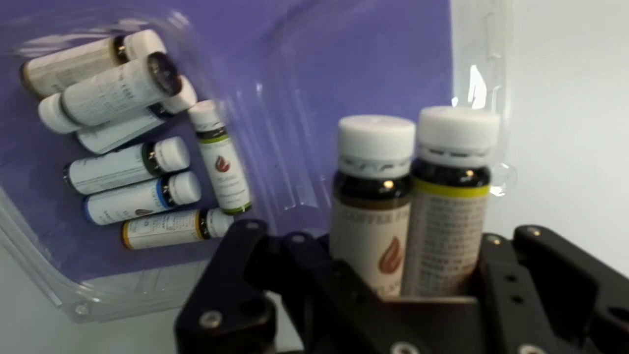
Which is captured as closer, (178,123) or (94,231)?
(178,123)

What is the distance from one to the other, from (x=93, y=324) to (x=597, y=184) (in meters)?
0.455

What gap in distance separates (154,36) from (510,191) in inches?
10.75

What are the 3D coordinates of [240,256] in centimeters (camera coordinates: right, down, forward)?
(-2.3, 2.4, 11.0)

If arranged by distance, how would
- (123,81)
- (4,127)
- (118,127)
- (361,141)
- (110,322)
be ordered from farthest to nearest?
(110,322) > (4,127) > (118,127) > (123,81) > (361,141)

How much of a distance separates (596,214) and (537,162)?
8.1 cm

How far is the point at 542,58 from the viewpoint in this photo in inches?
9.20

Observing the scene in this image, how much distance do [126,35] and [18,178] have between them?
5.49 inches

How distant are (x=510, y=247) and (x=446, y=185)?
35 millimetres

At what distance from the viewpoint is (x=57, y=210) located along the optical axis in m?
0.273

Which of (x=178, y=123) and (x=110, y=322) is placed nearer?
(x=178, y=123)

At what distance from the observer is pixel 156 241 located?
266 mm

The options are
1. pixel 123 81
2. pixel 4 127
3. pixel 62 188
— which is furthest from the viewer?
pixel 62 188

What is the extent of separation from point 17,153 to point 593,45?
390 mm

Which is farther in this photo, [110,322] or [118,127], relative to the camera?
[110,322]

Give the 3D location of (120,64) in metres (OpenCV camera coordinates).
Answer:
(-0.110, -0.064, 0.202)

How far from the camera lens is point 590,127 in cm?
25.9

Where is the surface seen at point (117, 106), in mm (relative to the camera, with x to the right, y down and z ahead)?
(-108, -39, 196)

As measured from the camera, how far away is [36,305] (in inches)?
12.78

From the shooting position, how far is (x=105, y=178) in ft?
0.780

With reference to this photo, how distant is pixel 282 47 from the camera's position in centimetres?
22.1

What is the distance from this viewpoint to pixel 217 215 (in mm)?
260

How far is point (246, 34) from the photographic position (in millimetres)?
217
